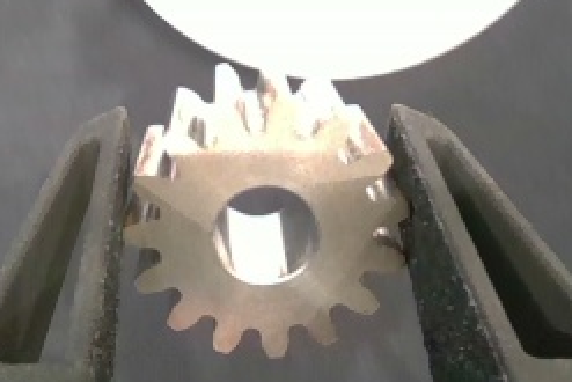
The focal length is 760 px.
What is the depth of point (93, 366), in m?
0.076
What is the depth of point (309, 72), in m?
0.208
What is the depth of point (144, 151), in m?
0.111
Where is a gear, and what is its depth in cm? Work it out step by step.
Location: (235, 228)
Opposite edges: (138, 196), (394, 234)
Span in the image = √((394 - 138)² + (234 - 196)²) = 259 px
Actual span ≈ 3.9 cm
Depth = focal length · actual span / span in the image = 760 · 3.9 / 259 = 11.4 cm
